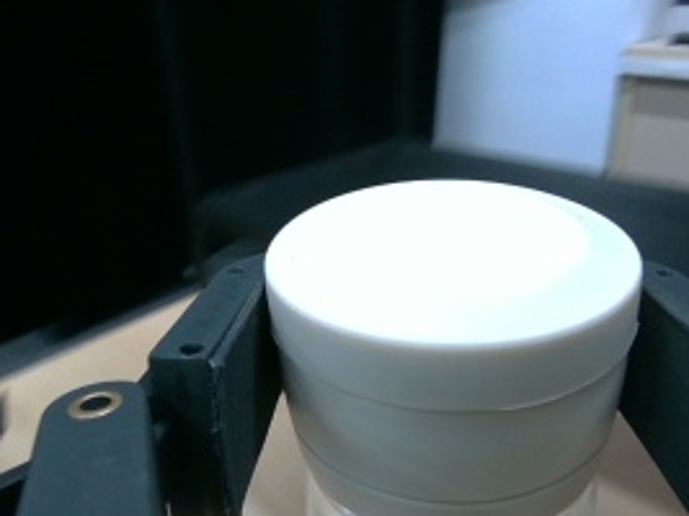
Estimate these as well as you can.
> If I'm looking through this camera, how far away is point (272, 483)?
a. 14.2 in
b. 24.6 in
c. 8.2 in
a
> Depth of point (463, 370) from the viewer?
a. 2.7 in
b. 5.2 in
a
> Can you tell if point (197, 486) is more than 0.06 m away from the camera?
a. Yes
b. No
a
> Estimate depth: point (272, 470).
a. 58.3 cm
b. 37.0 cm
b
